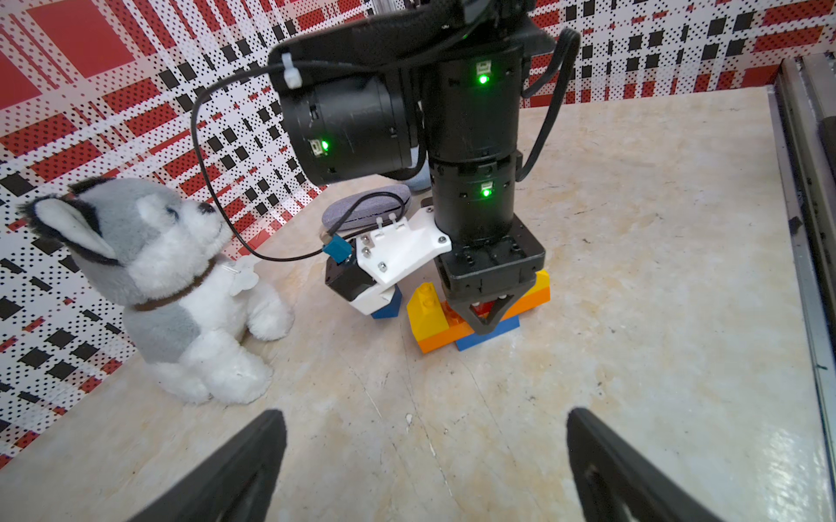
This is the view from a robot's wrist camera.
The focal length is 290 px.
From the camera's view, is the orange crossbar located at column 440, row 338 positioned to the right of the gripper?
Yes
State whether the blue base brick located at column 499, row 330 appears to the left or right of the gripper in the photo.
Right
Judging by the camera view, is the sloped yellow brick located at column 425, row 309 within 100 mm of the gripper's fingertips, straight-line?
No
